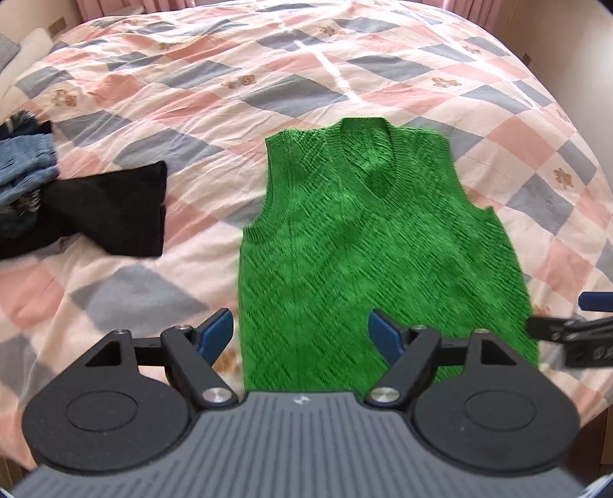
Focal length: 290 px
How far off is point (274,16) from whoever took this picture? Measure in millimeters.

681

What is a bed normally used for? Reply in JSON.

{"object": "bed", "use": "sleeping or resting"}

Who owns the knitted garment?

Can't tell from the photo.

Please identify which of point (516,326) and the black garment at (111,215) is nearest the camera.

point (516,326)

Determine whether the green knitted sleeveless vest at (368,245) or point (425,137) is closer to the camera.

green knitted sleeveless vest at (368,245)

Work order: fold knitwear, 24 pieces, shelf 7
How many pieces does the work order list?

The work order lists 24 pieces.

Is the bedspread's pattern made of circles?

No, the bedspread has a pattern of diamond shapes.

